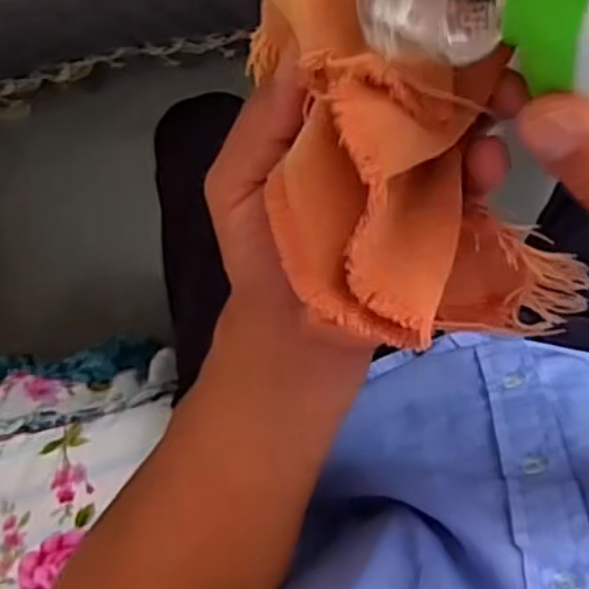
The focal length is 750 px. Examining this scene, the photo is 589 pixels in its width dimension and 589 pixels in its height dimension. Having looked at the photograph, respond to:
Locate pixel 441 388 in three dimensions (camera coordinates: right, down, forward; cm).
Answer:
(8.8, 5.4, 44.3)

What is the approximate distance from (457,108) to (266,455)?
0.523 feet

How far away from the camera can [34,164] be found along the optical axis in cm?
128.9

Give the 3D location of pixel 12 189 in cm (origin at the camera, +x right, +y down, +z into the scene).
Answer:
(-45.3, -17.8, 128.6)

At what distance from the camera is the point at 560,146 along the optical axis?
19.3 centimetres

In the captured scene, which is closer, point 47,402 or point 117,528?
point 117,528

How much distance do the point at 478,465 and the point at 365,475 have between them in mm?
54

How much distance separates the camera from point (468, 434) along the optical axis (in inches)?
15.07

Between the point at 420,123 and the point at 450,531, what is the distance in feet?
0.569

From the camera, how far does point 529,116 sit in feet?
0.631

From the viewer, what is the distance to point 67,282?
53.81 inches

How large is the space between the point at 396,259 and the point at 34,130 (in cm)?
116.0

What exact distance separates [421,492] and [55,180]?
1.117m

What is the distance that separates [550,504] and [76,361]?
0.758 metres

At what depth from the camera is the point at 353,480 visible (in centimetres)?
36.4

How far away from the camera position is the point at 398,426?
419mm

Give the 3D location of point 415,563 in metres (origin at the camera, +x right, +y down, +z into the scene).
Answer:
(0.048, 0.102, 0.298)

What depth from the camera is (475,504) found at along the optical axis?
316 mm

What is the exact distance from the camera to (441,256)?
237 mm
